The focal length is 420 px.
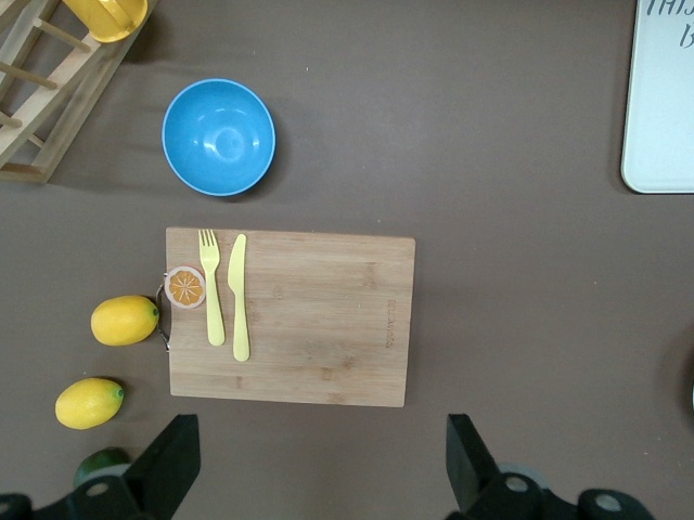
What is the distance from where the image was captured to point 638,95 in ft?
1.74

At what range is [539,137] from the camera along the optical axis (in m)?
0.54

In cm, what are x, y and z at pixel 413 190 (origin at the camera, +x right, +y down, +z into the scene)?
(8.3, -9.8, 55.3)

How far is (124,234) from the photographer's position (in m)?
0.57

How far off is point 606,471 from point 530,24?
2.069ft

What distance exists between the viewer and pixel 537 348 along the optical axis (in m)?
0.58

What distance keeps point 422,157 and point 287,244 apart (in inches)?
8.22

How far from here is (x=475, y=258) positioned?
56.5cm

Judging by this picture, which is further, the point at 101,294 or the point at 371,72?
the point at 101,294

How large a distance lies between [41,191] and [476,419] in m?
0.68

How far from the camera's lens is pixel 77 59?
1.569 feet

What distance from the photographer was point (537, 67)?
1.734 ft

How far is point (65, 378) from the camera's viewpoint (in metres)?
0.60

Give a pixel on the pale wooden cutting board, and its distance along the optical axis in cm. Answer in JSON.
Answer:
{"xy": [290, 316], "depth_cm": 56.8}

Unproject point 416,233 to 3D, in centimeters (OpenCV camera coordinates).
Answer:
(8.9, -4.2, 56.1)

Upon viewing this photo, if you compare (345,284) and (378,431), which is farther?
(378,431)

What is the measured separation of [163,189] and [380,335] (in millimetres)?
350

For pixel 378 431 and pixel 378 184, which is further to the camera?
pixel 378 431
